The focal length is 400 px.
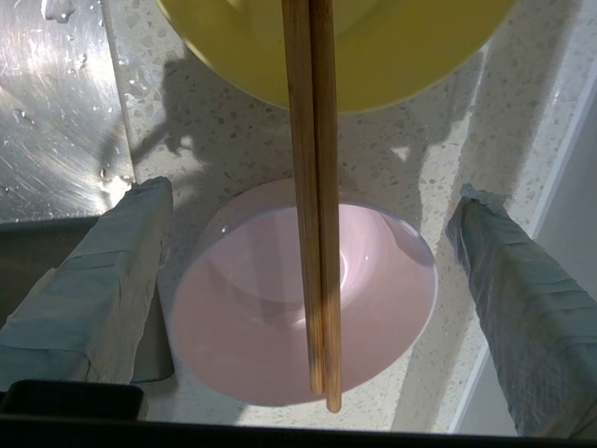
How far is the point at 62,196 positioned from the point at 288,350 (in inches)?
11.21

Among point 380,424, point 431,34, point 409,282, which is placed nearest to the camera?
point 431,34

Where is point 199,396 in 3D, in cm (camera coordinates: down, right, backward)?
(11.0, -6.3, -25.2)

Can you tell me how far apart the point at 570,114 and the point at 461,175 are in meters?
0.051

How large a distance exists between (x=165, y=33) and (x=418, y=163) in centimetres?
12.7

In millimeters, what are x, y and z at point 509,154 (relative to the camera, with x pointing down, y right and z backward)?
(-32, 96, -187)

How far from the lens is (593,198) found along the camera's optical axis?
0.177 m

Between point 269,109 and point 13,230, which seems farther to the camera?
point 13,230

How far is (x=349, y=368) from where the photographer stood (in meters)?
0.209

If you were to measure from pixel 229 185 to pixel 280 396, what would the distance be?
11.1 centimetres

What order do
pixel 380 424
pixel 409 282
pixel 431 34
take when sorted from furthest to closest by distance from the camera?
pixel 380 424
pixel 409 282
pixel 431 34

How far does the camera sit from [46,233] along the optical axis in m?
0.384

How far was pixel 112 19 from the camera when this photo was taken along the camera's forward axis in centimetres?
14.6

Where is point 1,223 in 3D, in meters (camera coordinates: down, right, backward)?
(0.000, -0.289, -0.371)

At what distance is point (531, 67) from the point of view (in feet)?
0.557

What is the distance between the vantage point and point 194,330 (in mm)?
178

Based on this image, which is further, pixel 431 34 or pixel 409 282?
pixel 409 282

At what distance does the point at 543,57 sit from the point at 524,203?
2.55 inches

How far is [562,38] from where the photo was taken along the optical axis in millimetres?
159

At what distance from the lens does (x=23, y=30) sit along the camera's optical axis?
0.307m

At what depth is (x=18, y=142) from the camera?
34.5 centimetres

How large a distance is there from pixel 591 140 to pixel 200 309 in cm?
18.4

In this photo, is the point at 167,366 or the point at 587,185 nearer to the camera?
the point at 587,185
